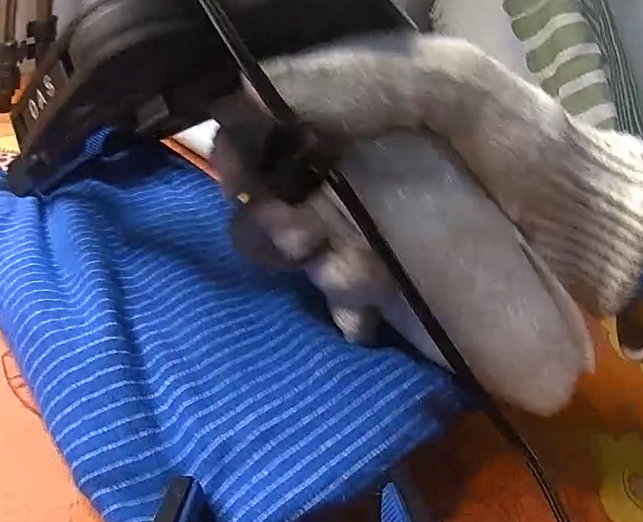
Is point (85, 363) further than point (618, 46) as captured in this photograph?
No

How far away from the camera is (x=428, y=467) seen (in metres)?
0.17

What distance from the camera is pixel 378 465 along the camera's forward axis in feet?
0.40

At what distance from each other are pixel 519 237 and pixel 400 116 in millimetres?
48

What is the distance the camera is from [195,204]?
200 mm

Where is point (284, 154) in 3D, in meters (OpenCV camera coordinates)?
(-0.010, -0.030, 0.136)

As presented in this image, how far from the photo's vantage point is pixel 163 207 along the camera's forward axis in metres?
0.20

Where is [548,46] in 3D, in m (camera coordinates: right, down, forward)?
(0.310, -0.311, 0.603)

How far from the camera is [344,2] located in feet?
0.35

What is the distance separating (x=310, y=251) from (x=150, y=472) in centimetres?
7.6

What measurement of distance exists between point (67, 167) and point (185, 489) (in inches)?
5.49

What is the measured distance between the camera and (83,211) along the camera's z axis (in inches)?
7.08

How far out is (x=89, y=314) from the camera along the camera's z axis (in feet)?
0.47

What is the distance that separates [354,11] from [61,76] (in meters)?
0.08

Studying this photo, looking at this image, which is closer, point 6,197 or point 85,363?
point 85,363

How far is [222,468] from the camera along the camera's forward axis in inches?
4.54

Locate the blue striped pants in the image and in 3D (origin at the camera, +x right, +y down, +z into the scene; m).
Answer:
(188, 342), at (-0.040, 0.024, 0.144)

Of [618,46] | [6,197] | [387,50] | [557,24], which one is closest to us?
[387,50]
